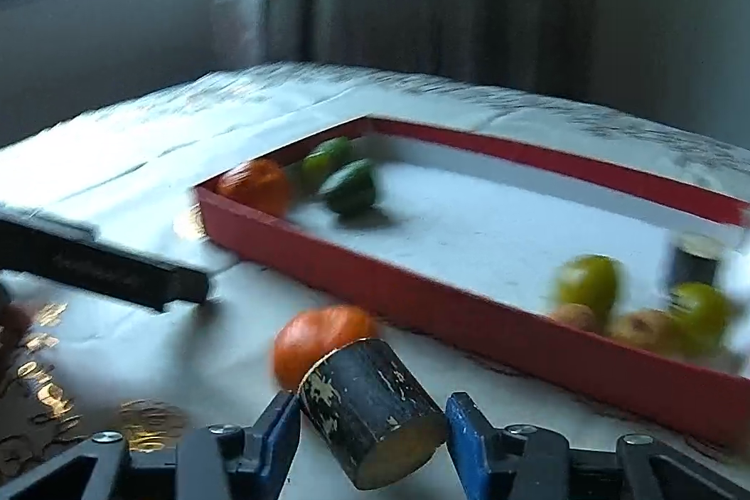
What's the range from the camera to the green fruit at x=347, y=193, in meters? 0.321 meters
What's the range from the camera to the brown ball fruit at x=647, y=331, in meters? 0.197 meters
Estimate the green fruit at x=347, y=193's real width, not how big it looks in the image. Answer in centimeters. 3.4 centimeters
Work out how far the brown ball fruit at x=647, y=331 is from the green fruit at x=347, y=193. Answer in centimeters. 19.3 centimeters
